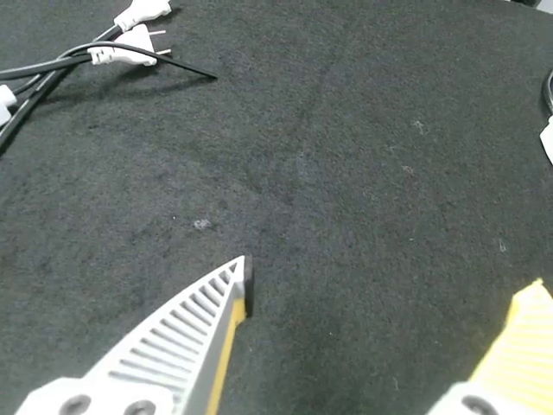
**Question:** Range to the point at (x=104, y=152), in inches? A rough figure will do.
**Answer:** 9 inches

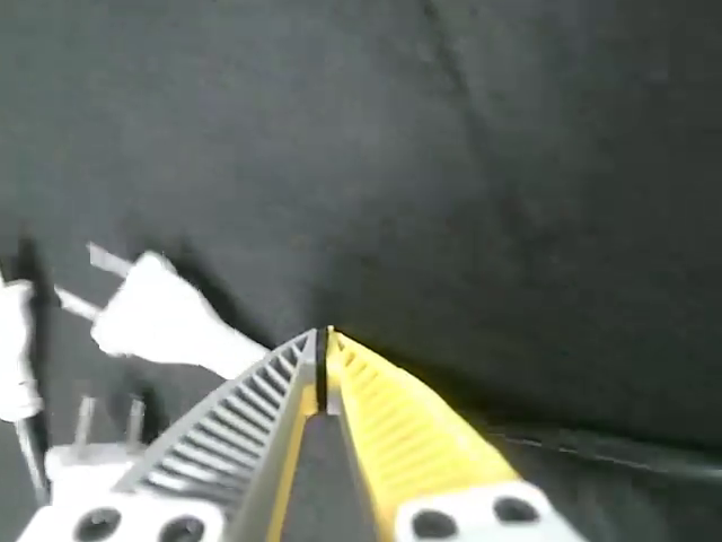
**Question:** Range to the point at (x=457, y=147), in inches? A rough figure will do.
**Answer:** 4 inches

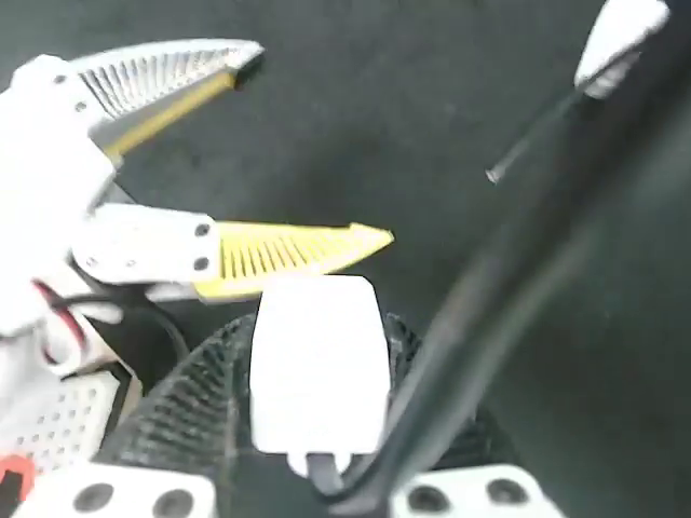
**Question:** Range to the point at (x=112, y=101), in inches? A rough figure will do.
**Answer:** 7 inches

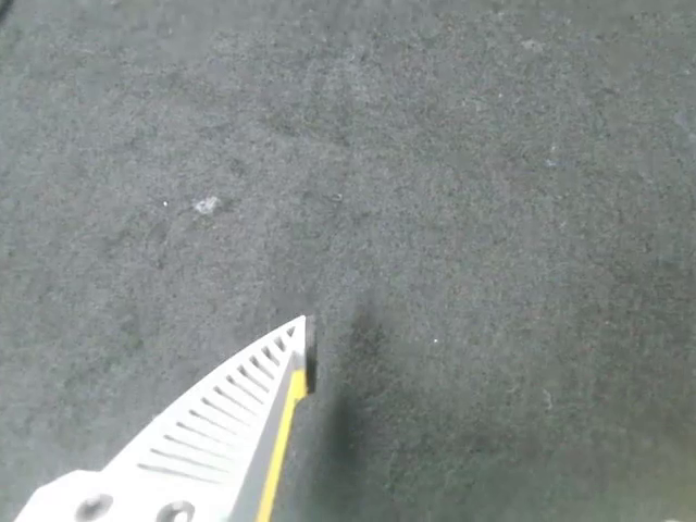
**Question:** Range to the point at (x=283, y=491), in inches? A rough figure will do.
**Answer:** 5 inches

